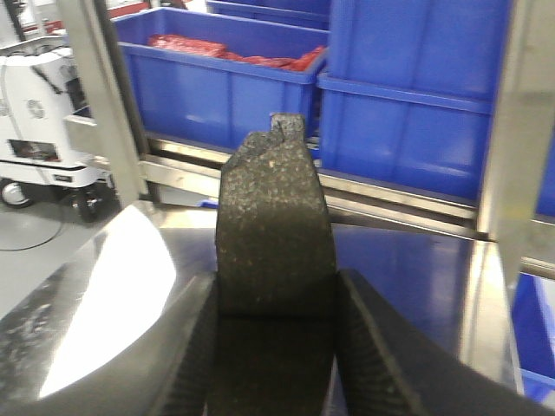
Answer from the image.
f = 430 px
* **point [99, 128] z-depth (centimetres):** 76.1
* **more remote of point [511, 178] and point [42, 196]:** point [42, 196]
* **point [383, 349] observed depth (centimetres):** 7.7
* **d_depth(point [289, 377], point [355, 332]) (centimetres):** 2.3
* **point [81, 228] z distance from camera (centimetres):** 229.2
* **point [355, 332] → point [511, 178] length (centimetres):** 56.0
